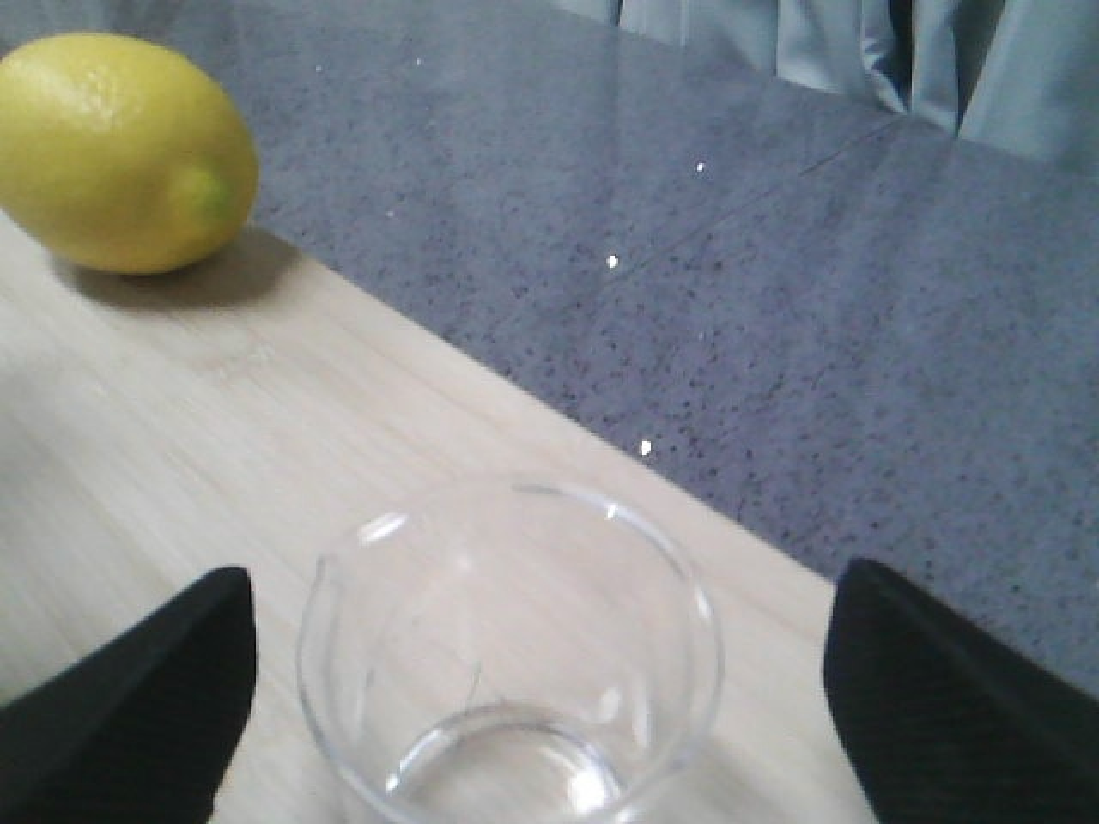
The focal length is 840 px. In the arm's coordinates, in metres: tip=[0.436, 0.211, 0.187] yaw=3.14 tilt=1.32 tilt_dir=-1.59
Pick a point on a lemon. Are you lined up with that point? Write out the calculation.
Lemon: at (127, 153)
Where the gripper would land if lowered straight down: (548, 799)
Error right in the picture: about -0.107 m
Error up in the picture: about 0.139 m
Picture right, in the arm's axes = (cos(yaw), sin(yaw)) = (cos(3.14), sin(3.14)) = (-1.000, 0.002)
Picture up, in the arm's axes = (-sin(yaw), cos(yaw)) = (-0.002, -1.000)
Move = error right * picture right + error up * picture up = -0.107 * (-1.000, 0.002) + 0.139 * (-0.002, -1.000) = (0.107, -0.139) m
New position = tip + move = (0.436, 0.211) + (0.107, -0.139) = (0.543, 0.072) m
Distance to move = sqrt(0.107^2 + (-0.139)^2) = 0.175 m
Lined up (within 0.02 m)? 0.175 >= 0.02, so no
